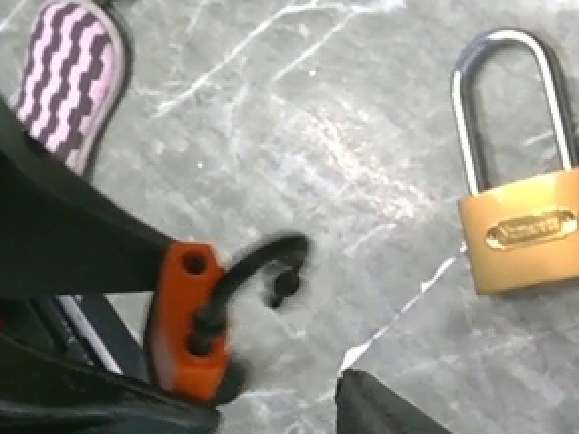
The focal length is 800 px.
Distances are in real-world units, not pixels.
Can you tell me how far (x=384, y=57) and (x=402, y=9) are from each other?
24 mm

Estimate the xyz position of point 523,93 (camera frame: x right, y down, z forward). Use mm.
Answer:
(103, -54, 374)

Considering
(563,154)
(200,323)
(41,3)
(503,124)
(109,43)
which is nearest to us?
(200,323)

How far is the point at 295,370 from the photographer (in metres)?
0.438

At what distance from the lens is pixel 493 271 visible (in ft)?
1.192

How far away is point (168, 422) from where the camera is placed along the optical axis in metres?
0.215

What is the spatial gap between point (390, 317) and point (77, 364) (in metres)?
0.240

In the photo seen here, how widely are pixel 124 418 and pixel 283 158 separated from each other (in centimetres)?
25.8

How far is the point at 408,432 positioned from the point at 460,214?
0.275 m

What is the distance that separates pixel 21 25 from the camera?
0.574 m

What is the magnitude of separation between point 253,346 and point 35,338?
18.5 cm

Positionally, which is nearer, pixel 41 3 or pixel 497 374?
pixel 497 374

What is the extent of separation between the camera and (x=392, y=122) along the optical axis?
0.409m

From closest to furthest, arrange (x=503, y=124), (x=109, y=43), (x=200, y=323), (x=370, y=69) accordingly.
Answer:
(x=200, y=323), (x=503, y=124), (x=370, y=69), (x=109, y=43)

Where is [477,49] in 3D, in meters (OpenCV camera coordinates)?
(0.084, -0.075, 0.380)

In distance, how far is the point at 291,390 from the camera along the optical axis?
0.438 meters

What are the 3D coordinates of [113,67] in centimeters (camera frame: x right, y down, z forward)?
(-11.2, -9.4, 50.4)

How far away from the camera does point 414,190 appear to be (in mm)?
402

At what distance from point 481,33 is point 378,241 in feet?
0.356

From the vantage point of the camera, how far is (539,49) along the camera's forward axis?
1.186 feet

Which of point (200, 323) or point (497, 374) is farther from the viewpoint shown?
point (497, 374)

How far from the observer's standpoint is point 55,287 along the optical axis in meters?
0.243
